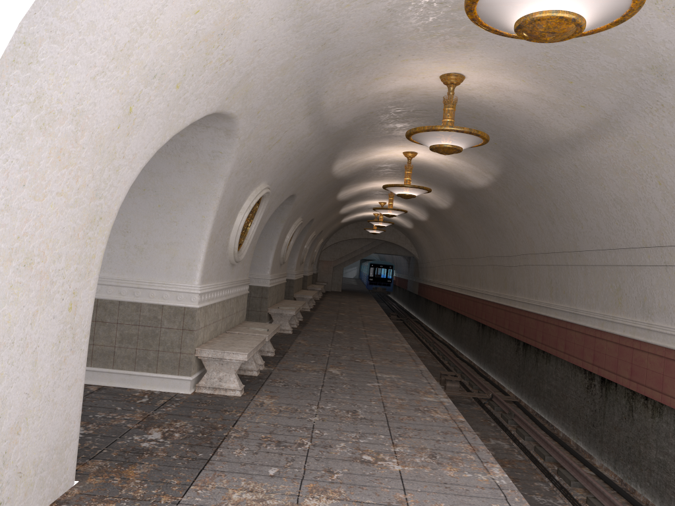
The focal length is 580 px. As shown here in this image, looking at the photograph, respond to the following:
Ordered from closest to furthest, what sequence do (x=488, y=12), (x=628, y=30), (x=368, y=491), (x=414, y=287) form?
(x=488, y=12), (x=368, y=491), (x=628, y=30), (x=414, y=287)

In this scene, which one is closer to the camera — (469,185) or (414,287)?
(469,185)

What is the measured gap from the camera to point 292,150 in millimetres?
8087

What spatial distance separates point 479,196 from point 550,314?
339cm

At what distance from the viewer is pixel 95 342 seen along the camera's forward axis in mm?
6639

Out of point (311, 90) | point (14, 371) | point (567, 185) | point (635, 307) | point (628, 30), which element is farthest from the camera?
point (567, 185)

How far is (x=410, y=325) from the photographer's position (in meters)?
27.7

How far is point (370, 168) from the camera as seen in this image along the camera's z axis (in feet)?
44.6

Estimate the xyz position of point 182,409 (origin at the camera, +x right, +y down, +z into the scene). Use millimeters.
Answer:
(-1575, 1589, 5932)

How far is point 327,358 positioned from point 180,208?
14.2ft

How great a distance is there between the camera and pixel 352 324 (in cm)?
1586

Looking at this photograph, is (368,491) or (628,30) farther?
(628,30)

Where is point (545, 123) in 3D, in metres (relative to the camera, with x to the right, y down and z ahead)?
(2.73, -1.70, 7.67)

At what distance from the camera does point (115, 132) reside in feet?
11.4

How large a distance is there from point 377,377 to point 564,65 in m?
4.90

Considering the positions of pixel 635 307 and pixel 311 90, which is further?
pixel 635 307

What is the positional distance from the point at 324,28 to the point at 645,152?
3.90 metres

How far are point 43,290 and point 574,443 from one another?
891 cm

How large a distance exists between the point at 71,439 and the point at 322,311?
50.7ft

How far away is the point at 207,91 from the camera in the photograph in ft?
14.3

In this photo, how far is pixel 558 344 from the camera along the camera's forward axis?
10.6m

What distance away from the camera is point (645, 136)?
20.4 ft

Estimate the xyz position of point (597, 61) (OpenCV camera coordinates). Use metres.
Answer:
(2.51, -1.85, 5.64)
